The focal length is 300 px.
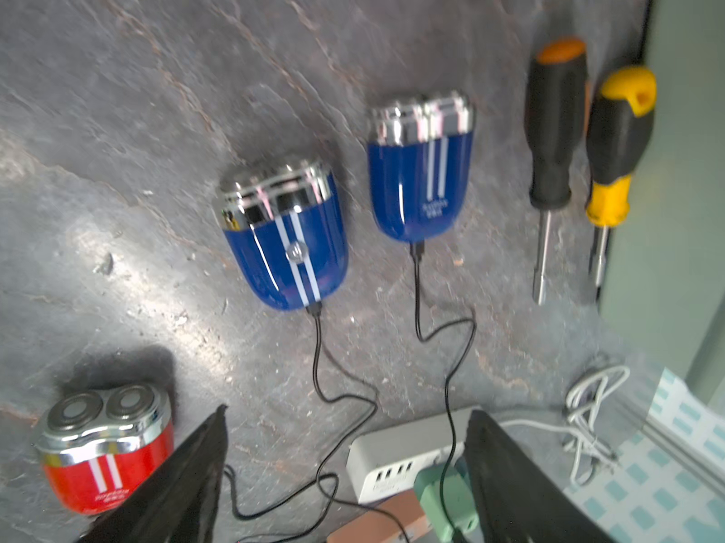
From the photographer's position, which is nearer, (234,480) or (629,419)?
(234,480)

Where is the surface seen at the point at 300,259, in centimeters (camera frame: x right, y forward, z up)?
(-2.9, 14.1, 0.6)

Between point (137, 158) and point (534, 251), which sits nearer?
point (137, 158)

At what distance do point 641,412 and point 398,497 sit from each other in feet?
1.948

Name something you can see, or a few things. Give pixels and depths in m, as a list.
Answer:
- round button (296, 253): 0.139 m

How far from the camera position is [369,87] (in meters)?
0.150

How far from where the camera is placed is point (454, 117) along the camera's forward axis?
141 millimetres

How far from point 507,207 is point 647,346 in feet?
0.687

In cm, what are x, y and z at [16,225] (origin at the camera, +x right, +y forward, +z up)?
(-14.4, 11.7, 1.8)

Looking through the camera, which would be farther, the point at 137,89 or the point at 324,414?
the point at 324,414

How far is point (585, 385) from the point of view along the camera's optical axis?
1.415 ft

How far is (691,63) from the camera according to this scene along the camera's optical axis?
7.12 inches

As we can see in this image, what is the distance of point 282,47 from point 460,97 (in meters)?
0.083

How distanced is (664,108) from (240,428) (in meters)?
0.347

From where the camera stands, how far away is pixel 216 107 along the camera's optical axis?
0.420ft

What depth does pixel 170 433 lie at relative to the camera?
6.72 inches

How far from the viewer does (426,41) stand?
5.97 inches

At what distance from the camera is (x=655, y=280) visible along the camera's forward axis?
0.868 feet
